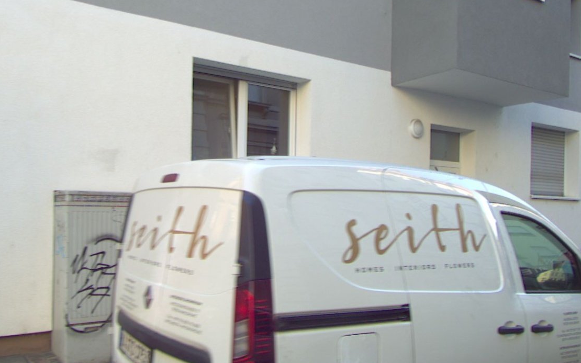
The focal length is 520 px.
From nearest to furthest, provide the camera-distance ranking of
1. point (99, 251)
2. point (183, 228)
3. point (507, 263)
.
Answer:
point (183, 228), point (507, 263), point (99, 251)

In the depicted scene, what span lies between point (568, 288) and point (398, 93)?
4884 millimetres

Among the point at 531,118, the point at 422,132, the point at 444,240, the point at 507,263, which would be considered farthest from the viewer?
the point at 531,118

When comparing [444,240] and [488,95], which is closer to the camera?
[444,240]

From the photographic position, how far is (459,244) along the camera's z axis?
9.63 feet

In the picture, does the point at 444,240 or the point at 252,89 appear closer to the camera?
the point at 444,240

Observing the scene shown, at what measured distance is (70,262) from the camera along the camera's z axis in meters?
4.44

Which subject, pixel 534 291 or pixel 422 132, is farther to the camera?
pixel 422 132

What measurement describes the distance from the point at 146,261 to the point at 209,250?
0.52 meters

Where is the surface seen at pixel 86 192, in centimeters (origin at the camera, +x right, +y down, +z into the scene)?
(-192, 9, 461)

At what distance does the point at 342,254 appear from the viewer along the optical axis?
2405 millimetres

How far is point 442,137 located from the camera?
9414mm

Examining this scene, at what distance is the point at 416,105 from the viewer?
8329mm

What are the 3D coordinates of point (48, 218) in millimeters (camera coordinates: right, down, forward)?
(-2368, 347, 4762)

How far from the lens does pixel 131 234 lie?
9.35ft

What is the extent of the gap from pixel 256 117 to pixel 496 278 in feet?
22.9

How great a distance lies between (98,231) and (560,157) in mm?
10154

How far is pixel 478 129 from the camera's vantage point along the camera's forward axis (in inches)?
369

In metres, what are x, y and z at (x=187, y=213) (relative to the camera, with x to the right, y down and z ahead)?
(-0.49, 0.14, 2.41)

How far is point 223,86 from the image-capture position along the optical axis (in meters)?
6.59

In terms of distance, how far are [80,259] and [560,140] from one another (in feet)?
34.3

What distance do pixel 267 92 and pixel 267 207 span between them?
735 cm

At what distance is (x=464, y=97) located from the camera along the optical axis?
9.12m
